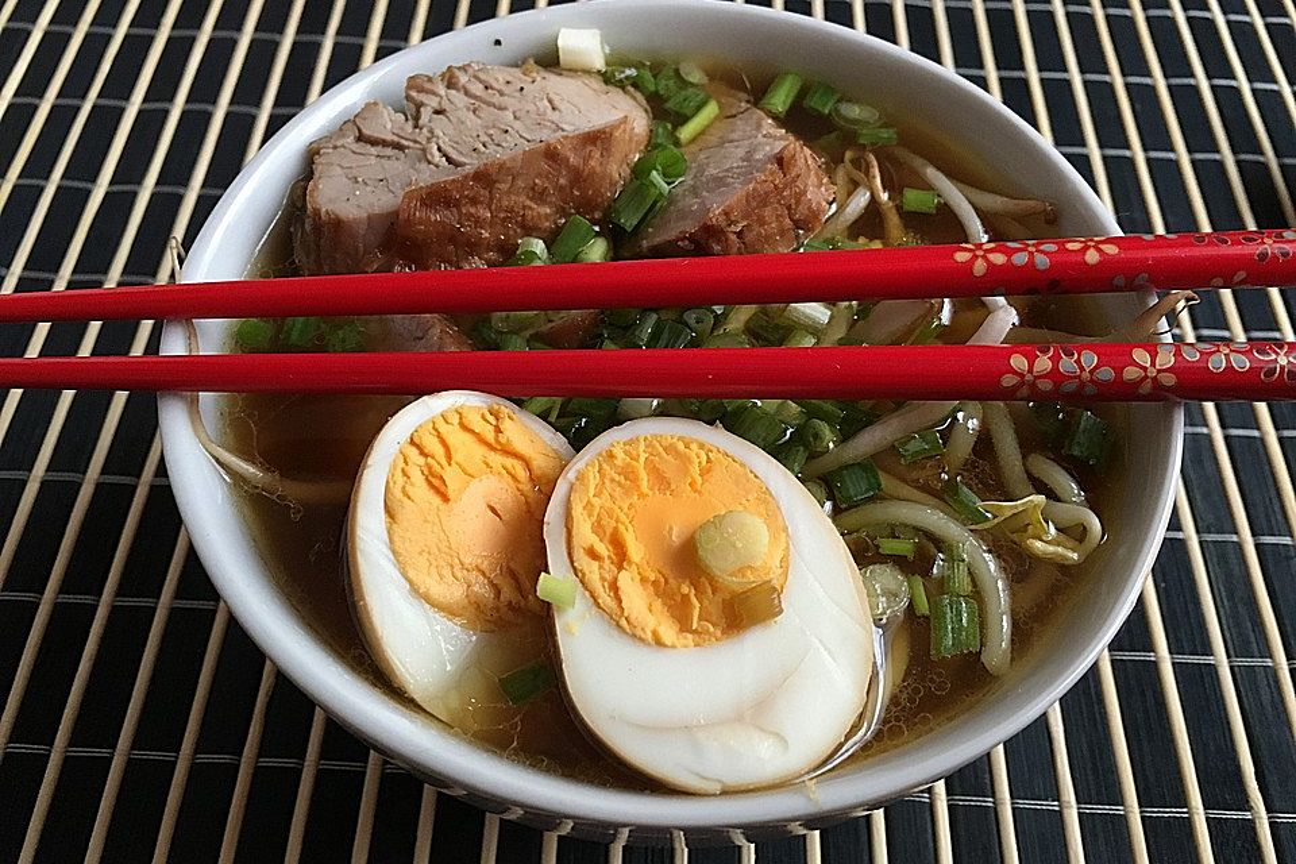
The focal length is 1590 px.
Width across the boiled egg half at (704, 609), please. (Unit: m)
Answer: 0.04 meters
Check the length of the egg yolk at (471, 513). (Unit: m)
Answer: 0.03 meters
